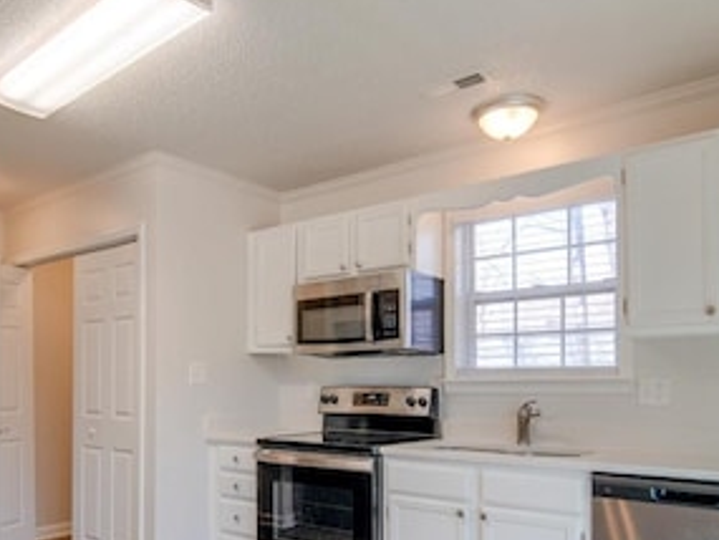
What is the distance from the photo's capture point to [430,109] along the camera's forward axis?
3529 mm

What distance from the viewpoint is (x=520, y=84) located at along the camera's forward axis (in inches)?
129

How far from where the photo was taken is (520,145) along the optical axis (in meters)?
3.85

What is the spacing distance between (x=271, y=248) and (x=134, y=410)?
135 centimetres

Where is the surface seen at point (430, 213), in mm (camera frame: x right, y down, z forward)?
(362, -271, 3827)

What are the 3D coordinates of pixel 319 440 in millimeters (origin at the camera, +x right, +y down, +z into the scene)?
(-241, 979, 3657)

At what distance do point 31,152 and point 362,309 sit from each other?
2.10 m

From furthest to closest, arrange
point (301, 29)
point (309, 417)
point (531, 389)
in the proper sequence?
1. point (309, 417)
2. point (531, 389)
3. point (301, 29)

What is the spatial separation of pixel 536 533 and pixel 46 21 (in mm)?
2802

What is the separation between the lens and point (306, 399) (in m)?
4.47

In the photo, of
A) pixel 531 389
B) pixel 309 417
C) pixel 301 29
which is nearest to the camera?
pixel 301 29

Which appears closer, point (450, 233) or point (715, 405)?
point (715, 405)

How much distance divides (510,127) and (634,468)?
1.68 metres

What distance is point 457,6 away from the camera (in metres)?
2.64

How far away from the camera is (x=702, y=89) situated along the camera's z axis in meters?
3.34

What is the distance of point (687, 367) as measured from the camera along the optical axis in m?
3.13

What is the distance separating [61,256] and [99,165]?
2.97 ft

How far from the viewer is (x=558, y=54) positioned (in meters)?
3.01

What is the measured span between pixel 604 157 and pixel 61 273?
4446mm

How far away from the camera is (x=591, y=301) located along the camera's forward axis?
344cm

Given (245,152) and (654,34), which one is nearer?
(654,34)

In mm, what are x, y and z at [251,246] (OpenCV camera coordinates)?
(-747, -124, 4497)

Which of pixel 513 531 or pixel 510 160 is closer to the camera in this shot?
pixel 513 531
